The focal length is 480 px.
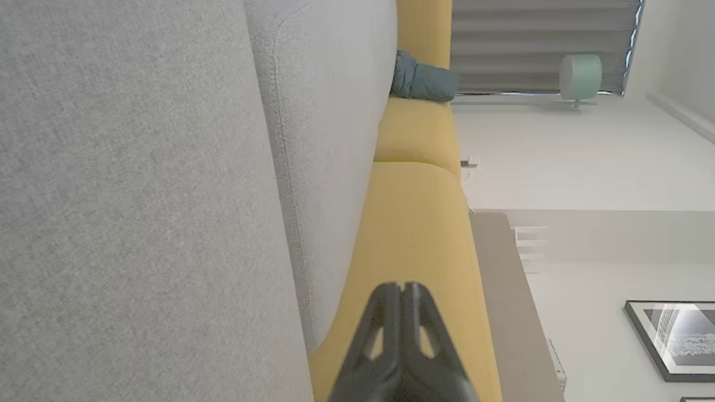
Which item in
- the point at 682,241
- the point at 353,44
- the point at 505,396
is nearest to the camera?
the point at 353,44

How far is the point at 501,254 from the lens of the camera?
174.6cm

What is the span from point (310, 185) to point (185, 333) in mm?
444

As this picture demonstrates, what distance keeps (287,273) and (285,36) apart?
1.017 feet

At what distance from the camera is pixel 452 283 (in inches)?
42.68

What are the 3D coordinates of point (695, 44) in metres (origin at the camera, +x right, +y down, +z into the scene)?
(2.325, -1.094, 3.171)

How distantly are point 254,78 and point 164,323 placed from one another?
24.4 cm

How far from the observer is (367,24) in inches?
50.74

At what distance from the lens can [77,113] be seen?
7.41 inches

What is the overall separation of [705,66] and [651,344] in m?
2.370

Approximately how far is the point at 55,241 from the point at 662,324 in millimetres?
2028

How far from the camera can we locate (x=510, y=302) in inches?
58.36

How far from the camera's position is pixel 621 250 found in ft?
6.849

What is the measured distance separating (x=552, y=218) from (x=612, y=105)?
193.7 centimetres

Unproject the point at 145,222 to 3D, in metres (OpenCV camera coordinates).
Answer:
(-0.097, 0.010, 0.226)

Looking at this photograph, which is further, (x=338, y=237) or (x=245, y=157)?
(x=338, y=237)

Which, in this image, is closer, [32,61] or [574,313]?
[32,61]

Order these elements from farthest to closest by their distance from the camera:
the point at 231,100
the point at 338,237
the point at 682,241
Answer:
1. the point at 682,241
2. the point at 338,237
3. the point at 231,100

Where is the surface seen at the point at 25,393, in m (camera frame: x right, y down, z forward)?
(-0.110, 0.064, 0.157)

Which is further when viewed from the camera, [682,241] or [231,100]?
[682,241]

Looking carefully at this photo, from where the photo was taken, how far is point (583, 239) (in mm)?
2082

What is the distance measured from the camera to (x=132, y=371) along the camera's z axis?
0.208 meters

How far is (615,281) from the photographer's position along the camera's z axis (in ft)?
6.549
